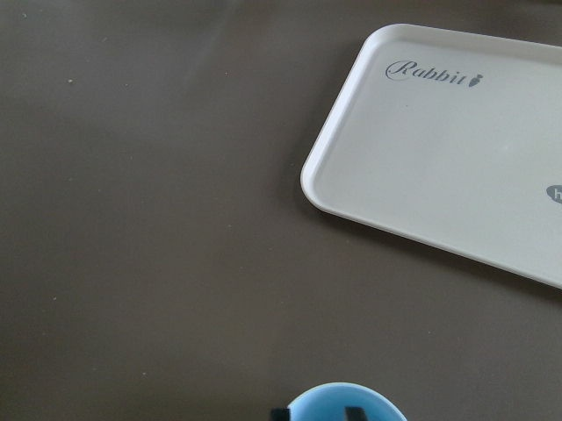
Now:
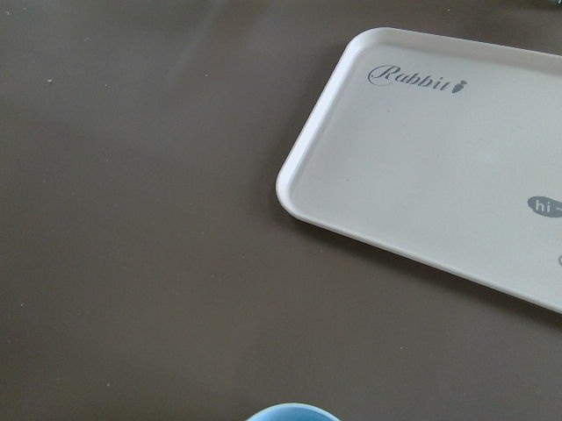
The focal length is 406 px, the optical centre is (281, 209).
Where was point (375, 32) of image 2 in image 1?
[392, 28]
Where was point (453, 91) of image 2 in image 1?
[470, 85]
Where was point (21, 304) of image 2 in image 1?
[54, 298]
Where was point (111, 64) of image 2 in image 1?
[131, 63]
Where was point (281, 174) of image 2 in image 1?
[305, 168]
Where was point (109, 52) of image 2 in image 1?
[127, 51]
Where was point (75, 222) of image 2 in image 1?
[104, 218]
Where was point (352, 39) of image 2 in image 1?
[369, 36]
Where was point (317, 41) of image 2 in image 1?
[334, 38]
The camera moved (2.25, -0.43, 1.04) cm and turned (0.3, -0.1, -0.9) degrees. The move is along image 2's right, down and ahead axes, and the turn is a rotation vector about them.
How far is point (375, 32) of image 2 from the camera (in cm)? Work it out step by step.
In image 1: (392, 28)
Lens distortion: small
With the camera's turn undone = (392, 28) rotated by (-0.3, 0.1, 0.9) degrees = (395, 32)
Shift in x = 395 - 375 = 20 px
Pixels from centre = 395 - 281 = 114 px
Depth = (focal length * move right - pixels from centre * move ahead) / shift = (406 * 2.25 - 114 * 1.04) / 20 = (913.5 - 118.56) / 20 = 794.94 / 20 = 39.7 cm
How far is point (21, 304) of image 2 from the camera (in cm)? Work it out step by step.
In image 1: (54, 298)
Lens distortion: small
With the camera's turn undone = (54, 298) rotated by (-0.3, 0.1, 0.9) degrees = (53, 297)
Shift in x = 53 - 21 = 32 px
Pixels from centre = 53 - 281 = -228 px
Depth = (focal length * move right - pixels from centre * move ahead) / shift = (406 * 2.25 - (-228) * 1.04) / 32 = (913.5 - (-237.12)) / 32 = 1150.62 / 32 = 36.0 cm
